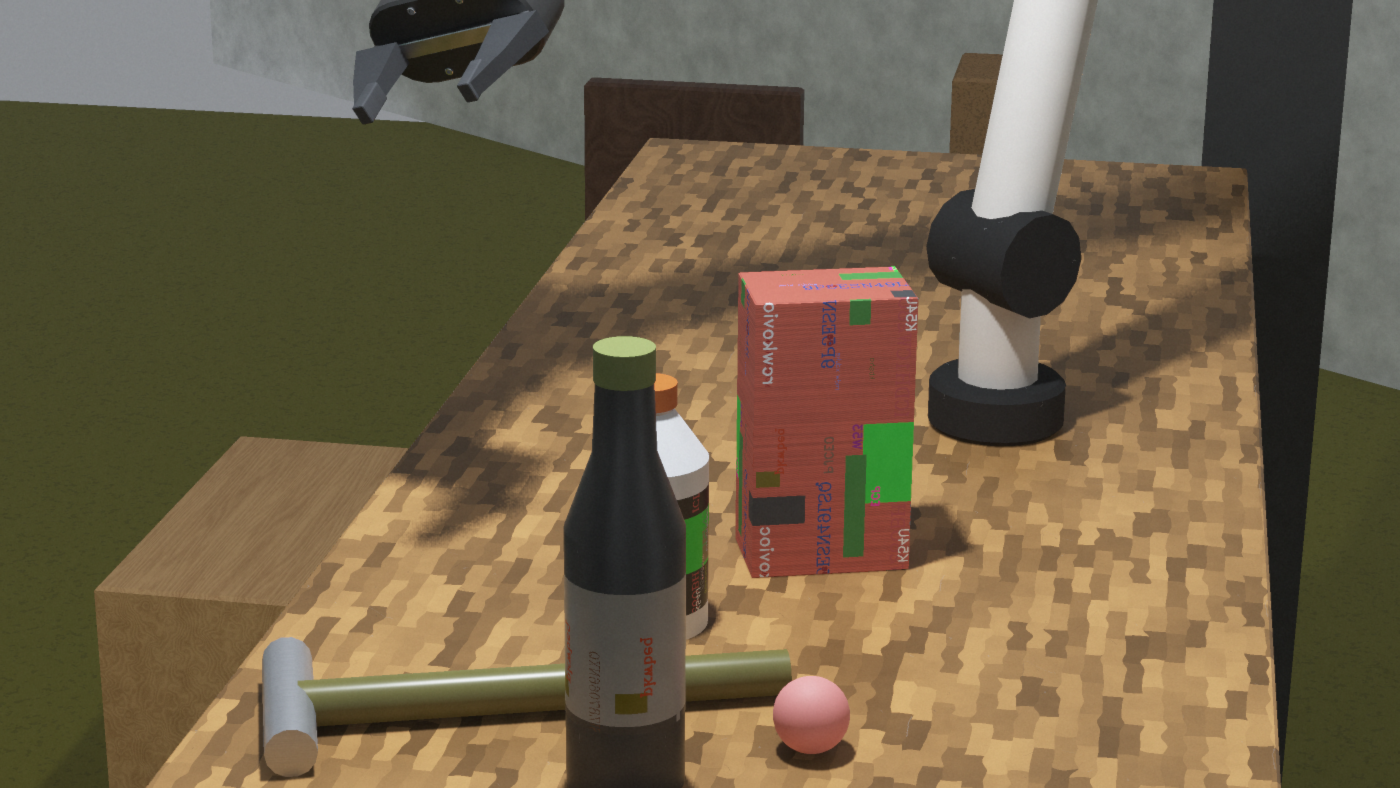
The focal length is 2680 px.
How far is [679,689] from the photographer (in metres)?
1.324

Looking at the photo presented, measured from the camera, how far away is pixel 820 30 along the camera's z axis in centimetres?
525.5

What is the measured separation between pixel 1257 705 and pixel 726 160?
1.149 meters

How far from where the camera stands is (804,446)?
1567 mm

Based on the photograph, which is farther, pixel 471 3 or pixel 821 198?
pixel 821 198

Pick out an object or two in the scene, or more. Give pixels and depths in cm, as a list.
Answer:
- bottle (625, 590): 128.8 cm
- ball (811, 714): 136.0 cm

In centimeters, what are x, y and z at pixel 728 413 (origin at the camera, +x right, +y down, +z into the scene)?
(2.0, 1.3, 185.4)

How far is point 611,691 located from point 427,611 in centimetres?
26.4

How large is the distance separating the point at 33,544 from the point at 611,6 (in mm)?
2211

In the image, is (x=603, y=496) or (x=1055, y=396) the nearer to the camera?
(x=603, y=496)

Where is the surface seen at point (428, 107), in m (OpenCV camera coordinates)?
(-0.625, -0.659, 6.172)

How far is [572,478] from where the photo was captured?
1.739 metres

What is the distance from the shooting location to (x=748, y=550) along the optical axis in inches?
62.90

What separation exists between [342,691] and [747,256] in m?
0.879

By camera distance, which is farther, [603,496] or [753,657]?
[753,657]

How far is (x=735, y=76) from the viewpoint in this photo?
5.450 m

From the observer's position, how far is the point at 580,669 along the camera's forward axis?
51.64 inches

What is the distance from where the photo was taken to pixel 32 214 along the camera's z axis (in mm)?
5455
